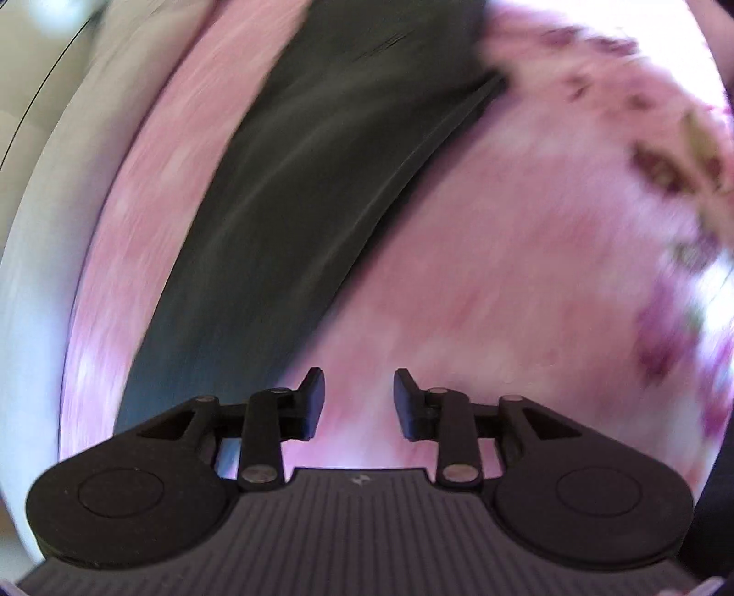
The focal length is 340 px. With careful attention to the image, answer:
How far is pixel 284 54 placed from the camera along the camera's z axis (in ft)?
1.075

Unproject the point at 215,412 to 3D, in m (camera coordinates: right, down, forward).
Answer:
(-0.042, 0.031, 0.089)

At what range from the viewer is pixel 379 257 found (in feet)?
0.789

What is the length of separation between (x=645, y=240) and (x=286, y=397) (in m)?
0.228

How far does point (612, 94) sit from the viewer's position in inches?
6.93

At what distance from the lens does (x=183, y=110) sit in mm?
412

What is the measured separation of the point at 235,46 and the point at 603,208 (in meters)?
0.549

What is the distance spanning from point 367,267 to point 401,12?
27.5 cm

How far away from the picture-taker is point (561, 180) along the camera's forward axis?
0.194 meters

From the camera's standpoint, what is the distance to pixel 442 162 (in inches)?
9.17

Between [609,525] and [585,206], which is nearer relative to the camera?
[609,525]

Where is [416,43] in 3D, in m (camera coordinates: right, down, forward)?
(0.049, -0.239, 0.244)

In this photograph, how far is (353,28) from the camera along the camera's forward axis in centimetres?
27.9

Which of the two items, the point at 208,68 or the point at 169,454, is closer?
the point at 169,454

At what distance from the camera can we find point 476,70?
0.224 m

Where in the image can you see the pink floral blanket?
[528, 275]

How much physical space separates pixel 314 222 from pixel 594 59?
0.287m
